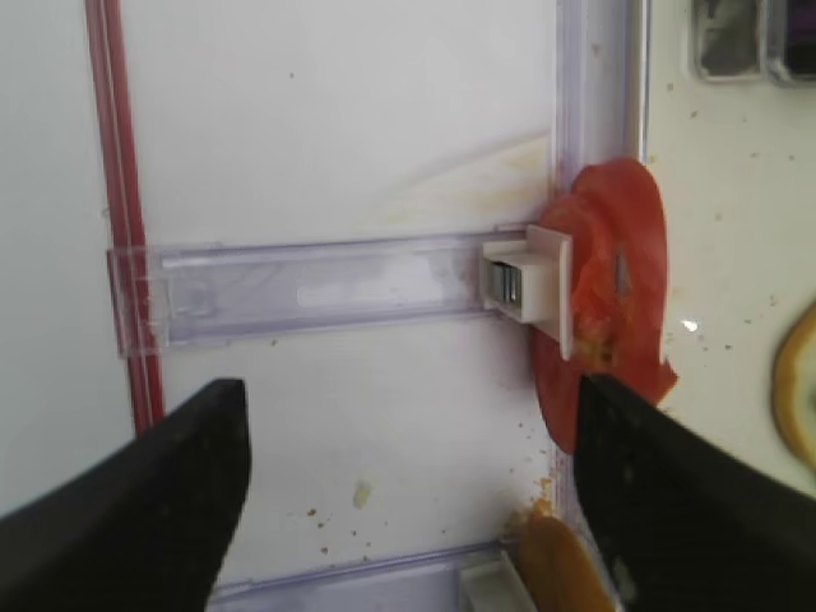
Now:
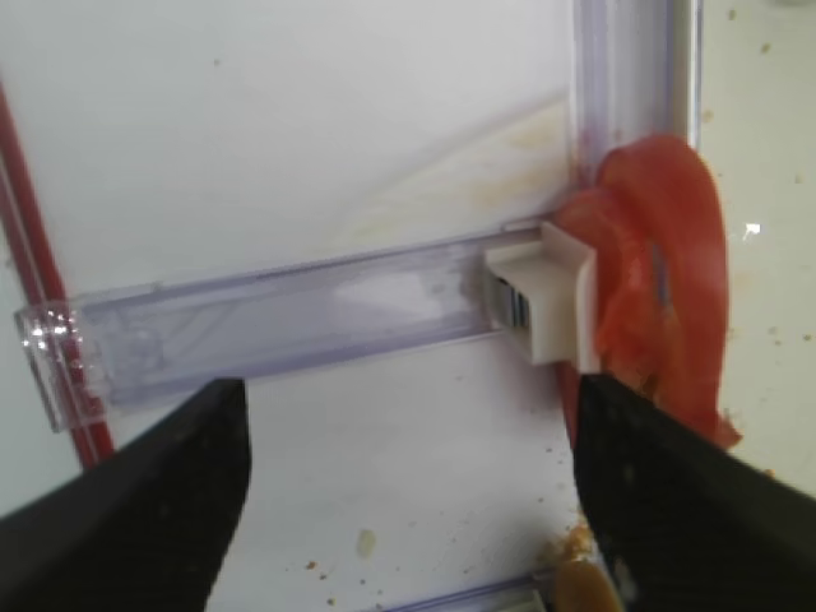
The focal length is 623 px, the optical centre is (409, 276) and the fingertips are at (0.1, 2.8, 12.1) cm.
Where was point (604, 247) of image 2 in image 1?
[580, 232]
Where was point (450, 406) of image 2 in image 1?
[443, 375]
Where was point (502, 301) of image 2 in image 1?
[495, 283]
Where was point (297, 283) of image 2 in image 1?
[333, 255]
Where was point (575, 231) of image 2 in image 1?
[555, 226]
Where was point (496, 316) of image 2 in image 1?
[488, 296]
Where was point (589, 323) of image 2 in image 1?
[567, 289]
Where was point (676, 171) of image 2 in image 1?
[633, 181]
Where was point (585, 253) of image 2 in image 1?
[564, 238]
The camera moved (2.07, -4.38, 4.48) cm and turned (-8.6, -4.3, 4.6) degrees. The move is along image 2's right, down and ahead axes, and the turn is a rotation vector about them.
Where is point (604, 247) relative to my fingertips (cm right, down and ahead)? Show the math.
In image 1: (580, 232)
Lens distortion: small
With the camera's turn undone = (580, 232) rotated by (8.6, 4.3, -4.6) degrees = (628, 118)
Shift in y = 118 - 247 = -129 px
Pixels from centre = 118 - 276 = -158 px
Depth = (focal length * move down - pixels from centre * move ahead) / shift = (623 * (-4.38) - (-158) * 4.48) / (-129) = (-2728.74 - (-707.84)) / (-129) = -2020.9 / (-129) = 15.7 cm
Right of the camera = (x - centre x) * depth / focal length = (604 - 409) * 15.7 / 623 = 4.9 cm
Down from the camera = (y - centre y) * depth / focal length = (247 - 276) * 15.7 / 623 = -0.7 cm
From the fingertips = (right, down, depth) - fingertips = (4.9, -0.7, 15.7) - (0.1, 2.8, 12.1) = (4.8, -3.5, 3.6) cm
Would closing now pinch that exact spot? no
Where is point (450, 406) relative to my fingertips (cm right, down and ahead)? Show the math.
In image 1: (443, 375)
Lens distortion: small
With the camera's turn undone = (443, 375) rotated by (8.6, 4.3, -4.6) degrees = (494, 276)
Shift in y = 276 - 406 = -130 px
Pixels from centre = 276 - 276 = 0 px
Depth = (focal length * move down - pixels from centre * move ahead) / shift = (623 * (-4.38) - 0 * 4.48) / (-130) = (-2728.74 - 0) / (-130) = -2728.74 / (-130) = 21.0 cm
Right of the camera = (x - centre x) * depth / focal length = (450 - 409) * 21.0 / 623 = 1.4 cm
Down from the camera = (y - centre y) * depth / focal length = (406 - 276) * 21.0 / 623 = 4.4 cm
From the fingertips = (right, down, depth) - fingertips = (1.4, 4.4, 21.0) - (0.1, 2.8, 12.1) = (1.3, 1.6, 8.9) cm
Would closing now pinch that exact spot? no
